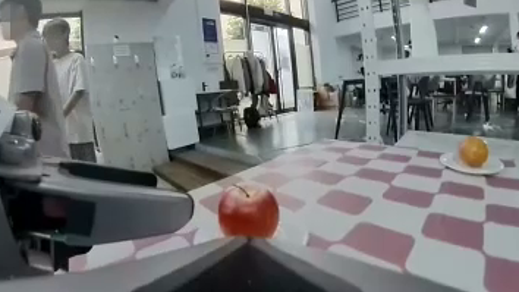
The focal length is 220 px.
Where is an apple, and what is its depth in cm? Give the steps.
Position in the image: (248, 212)
Opposite edges: (217, 211), (279, 211)
Apparent size = 279 - 217 = 62 px
Real size ≈ 7.5 cm
Distance = focal length * real size / apparent size = 220 * 7.5 / 62 = 26.6 cm
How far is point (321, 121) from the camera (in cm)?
393.8
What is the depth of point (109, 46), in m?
2.417
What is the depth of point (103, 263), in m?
0.242
